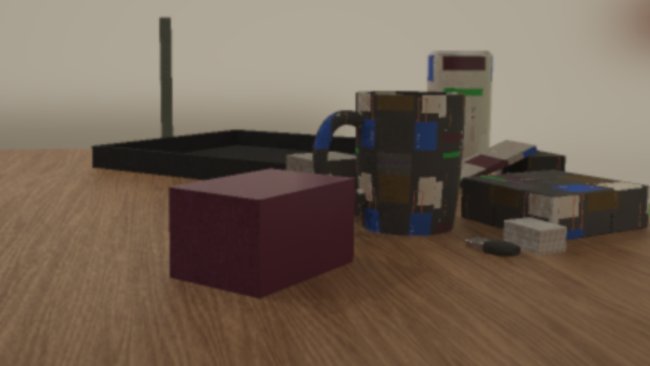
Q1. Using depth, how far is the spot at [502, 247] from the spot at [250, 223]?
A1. 158 mm

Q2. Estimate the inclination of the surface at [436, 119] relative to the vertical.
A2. 1 deg

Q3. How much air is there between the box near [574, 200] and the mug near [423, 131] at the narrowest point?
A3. 16 mm

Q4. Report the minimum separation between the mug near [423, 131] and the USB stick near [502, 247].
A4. 36 mm

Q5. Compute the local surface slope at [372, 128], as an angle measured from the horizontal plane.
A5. 89 deg

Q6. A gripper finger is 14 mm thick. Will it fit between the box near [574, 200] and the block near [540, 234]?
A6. no

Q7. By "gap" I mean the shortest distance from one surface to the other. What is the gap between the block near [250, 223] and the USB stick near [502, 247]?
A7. 73 mm

